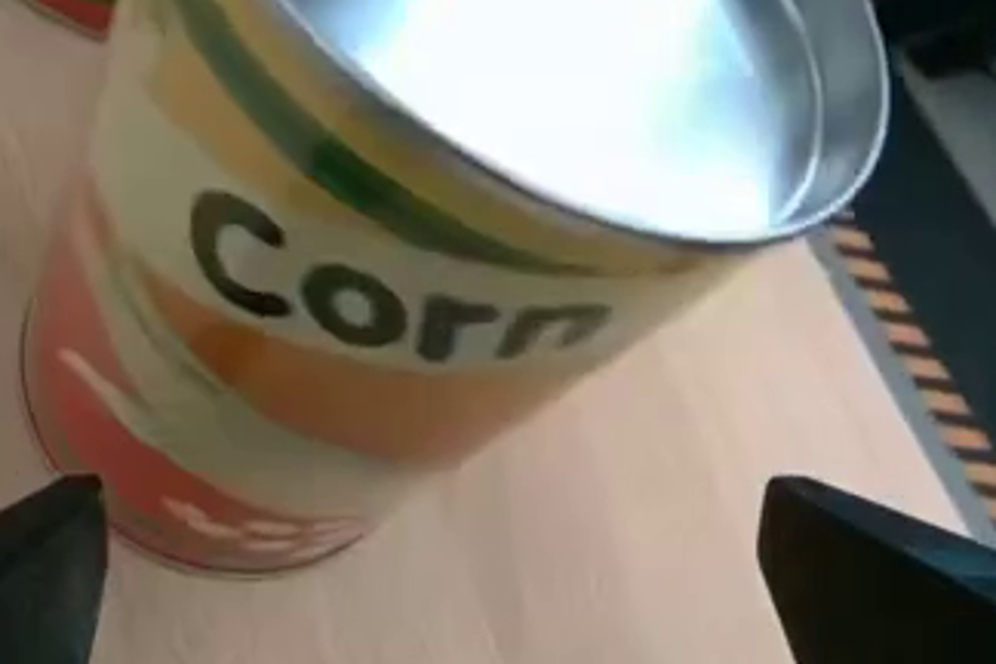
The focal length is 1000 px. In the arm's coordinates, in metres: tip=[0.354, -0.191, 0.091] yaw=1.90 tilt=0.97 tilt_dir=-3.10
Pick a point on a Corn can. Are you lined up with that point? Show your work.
Corn can: pixel (441, 182)
Going straight down, the gripper lands at: (294, 630)
Error right in the picture: about -0.018 m (measured in the arm's xy plane; from this camera angle, the point appears right of the landing spot)
Error up in the picture: about 0.012 m
Picture right, in the arm's axes = (cos(yaw), sin(yaw)) = (cos(1.90), sin(1.90)) = (-0.323, 0.946)
Picture up, in the arm's axes = (-sin(yaw), cos(yaw)) = (-0.946, -0.323)
Move = error right * picture right + error up * picture up = -0.018 * (-0.323, 0.946) + 0.012 * (-0.946, -0.323) = (-0.006, -0.021) m
New position = tip + move = (0.354, -0.191) + (-0.006, -0.021) = (0.348, -0.212) m
Distance to move = sqrt((-0.006)^2 + (-0.021)^2) = 0.022 m
Lined up (within 0.02 m)? 0.022 >= 0.02, so no
